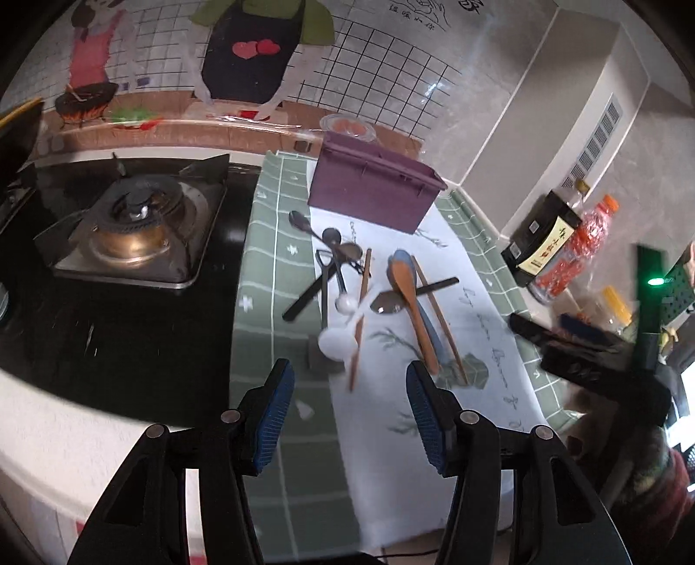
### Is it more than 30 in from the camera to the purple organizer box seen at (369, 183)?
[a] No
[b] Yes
a

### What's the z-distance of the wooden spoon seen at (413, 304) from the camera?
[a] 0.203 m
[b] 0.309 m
b

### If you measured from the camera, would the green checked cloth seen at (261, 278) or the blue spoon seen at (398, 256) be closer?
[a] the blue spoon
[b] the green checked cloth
b

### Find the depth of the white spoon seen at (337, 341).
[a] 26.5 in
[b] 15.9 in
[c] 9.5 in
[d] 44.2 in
c

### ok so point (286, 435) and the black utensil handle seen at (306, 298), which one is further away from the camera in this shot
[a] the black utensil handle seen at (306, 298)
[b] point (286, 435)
a

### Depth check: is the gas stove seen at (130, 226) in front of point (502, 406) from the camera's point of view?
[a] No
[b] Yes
b

